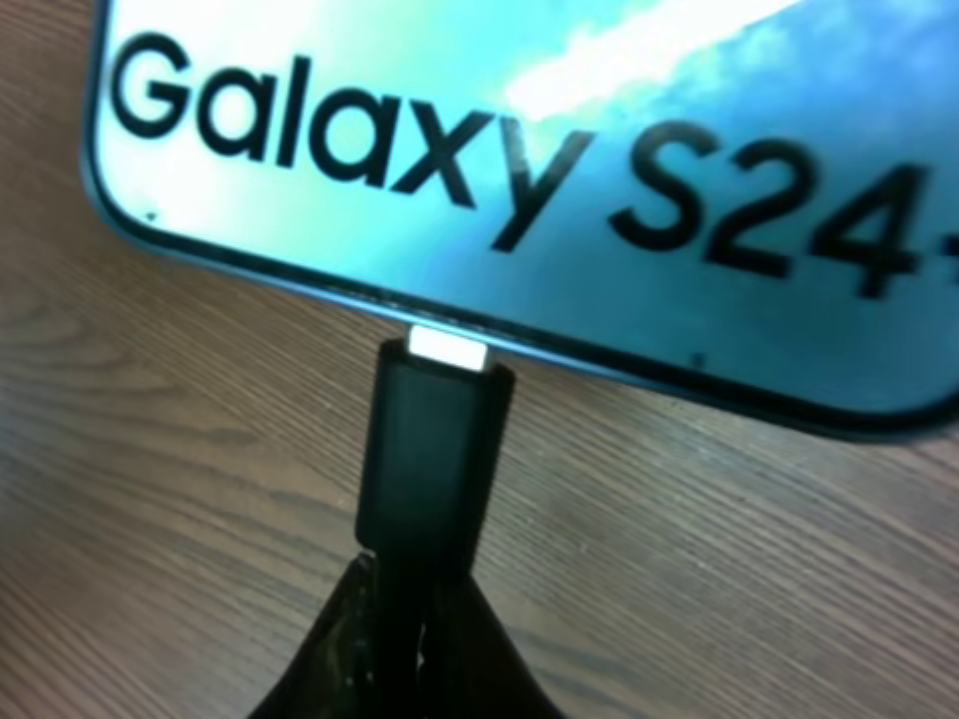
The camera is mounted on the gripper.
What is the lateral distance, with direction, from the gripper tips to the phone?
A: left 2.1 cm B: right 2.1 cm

B: right 2.1 cm

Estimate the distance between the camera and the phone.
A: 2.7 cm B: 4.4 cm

B: 4.4 cm

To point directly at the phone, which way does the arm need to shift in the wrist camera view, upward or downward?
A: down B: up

B: up

